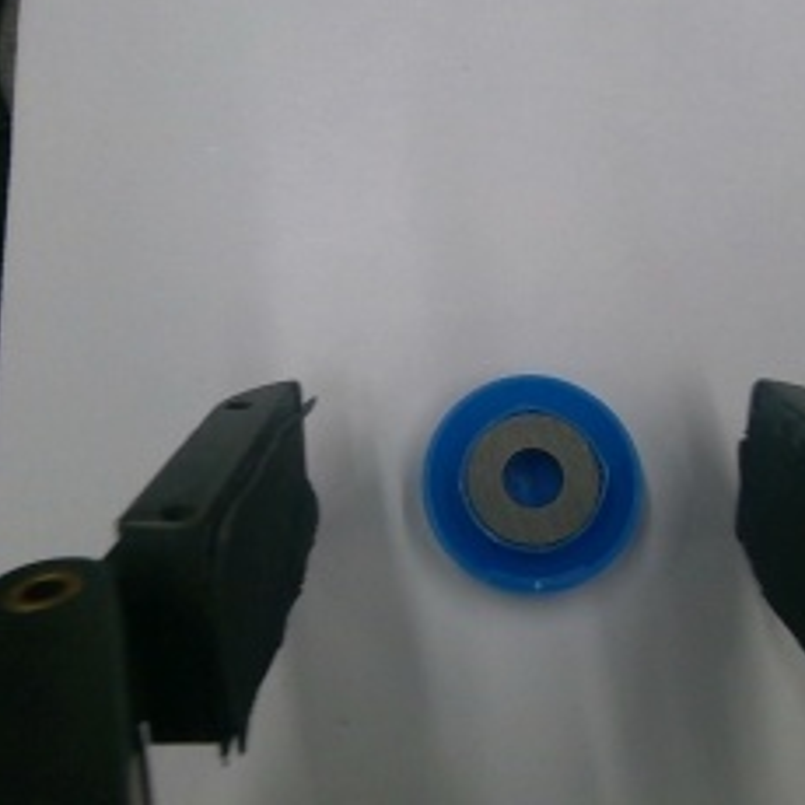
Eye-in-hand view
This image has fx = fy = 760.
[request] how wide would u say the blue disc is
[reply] Roughly 1.1 in.
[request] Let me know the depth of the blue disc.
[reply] Looks like 3.9 in.
